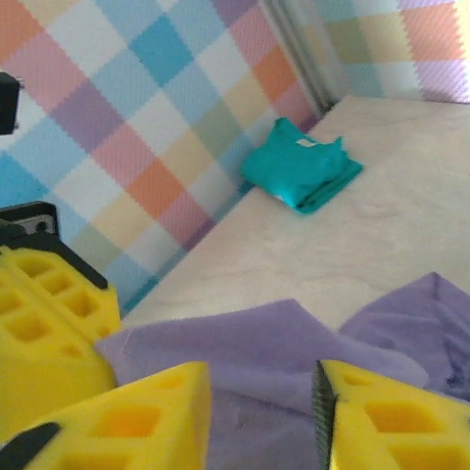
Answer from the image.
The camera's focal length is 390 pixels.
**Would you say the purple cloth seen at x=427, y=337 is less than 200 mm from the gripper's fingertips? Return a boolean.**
false

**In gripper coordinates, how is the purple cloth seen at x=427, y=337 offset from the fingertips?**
179 mm right, 203 mm down, 250 mm forward

